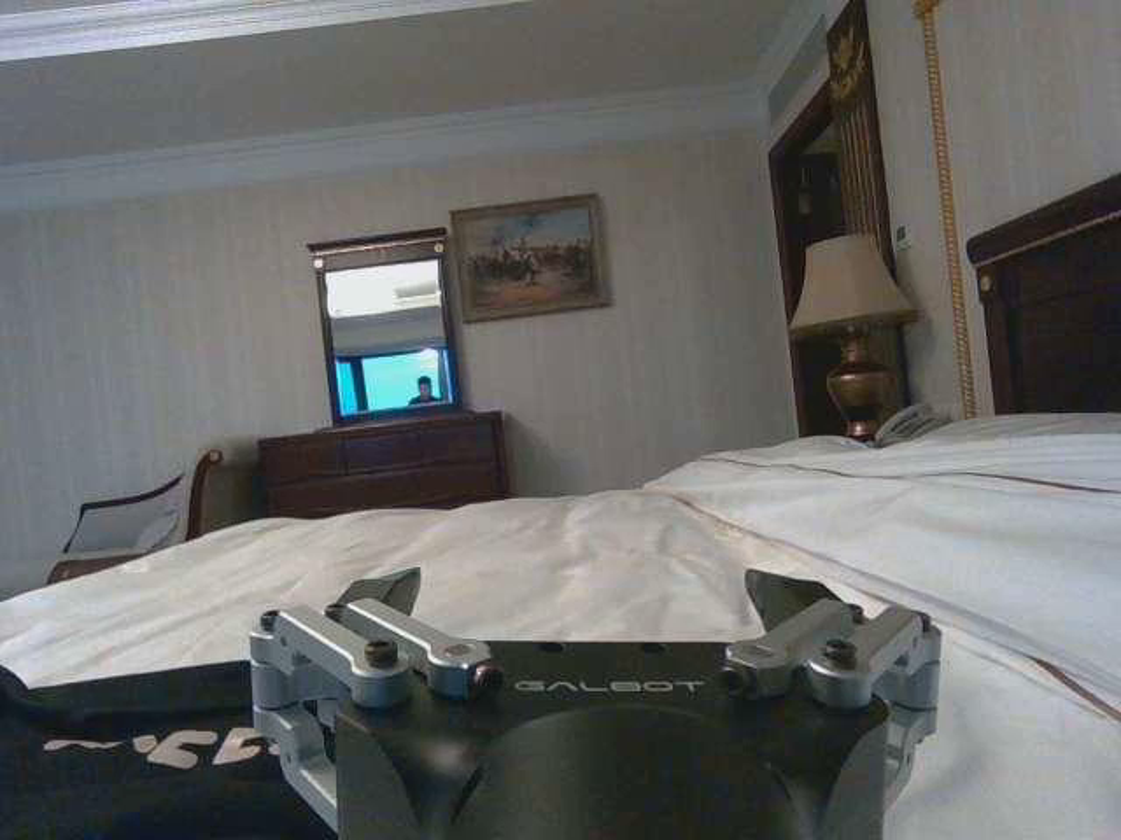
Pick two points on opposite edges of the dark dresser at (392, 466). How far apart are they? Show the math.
Real size ≈ 112.8 cm
Edges: (265, 483), (503, 453)
Apparent size = sqrt((503 - 265)^2 + (483 - 453)^2) = 240 px
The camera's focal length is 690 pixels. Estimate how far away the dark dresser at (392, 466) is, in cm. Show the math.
Depth = focal length * real size / apparent size = 690 * 112.8 / 240 = 324.3 cm
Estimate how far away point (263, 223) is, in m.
3.674
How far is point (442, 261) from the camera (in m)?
3.662
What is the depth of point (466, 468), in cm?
319.9
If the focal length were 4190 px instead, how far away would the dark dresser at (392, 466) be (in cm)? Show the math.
Depth = focal length * real size / apparent size = 4190 * 112.8 / 240 = 1969.3 cm
